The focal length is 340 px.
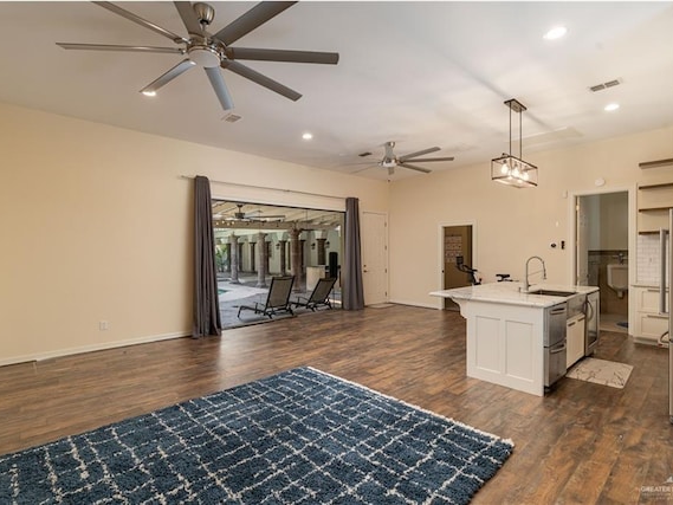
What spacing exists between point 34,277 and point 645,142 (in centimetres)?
903

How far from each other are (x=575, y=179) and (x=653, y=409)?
431 centimetres

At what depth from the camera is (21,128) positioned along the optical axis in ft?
13.8

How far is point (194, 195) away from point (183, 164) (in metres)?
0.53

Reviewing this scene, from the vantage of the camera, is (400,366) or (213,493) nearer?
(213,493)

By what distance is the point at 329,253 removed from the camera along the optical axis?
11442mm

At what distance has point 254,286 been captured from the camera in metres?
12.7

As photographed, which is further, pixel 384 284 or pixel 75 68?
pixel 384 284

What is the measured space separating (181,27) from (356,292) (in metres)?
6.11

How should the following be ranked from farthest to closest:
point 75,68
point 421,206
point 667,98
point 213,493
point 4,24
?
point 421,206, point 667,98, point 75,68, point 4,24, point 213,493

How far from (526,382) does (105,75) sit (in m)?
5.27

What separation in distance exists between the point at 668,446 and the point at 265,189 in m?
6.18

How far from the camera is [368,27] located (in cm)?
272

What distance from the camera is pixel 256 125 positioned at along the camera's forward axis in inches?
192

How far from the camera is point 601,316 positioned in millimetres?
7247

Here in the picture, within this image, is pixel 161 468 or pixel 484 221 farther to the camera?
pixel 484 221

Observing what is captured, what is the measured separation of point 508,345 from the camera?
351 centimetres

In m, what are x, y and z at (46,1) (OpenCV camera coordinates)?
(-2.08, -1.80, 2.37)

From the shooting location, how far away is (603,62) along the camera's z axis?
3287 mm

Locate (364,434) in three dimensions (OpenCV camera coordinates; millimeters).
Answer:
(210, 1367, 2539)

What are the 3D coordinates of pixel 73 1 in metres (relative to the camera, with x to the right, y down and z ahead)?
(-1.89, -1.80, 2.39)

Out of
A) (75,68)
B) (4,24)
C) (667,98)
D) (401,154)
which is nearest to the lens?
(4,24)

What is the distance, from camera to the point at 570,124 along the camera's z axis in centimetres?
500
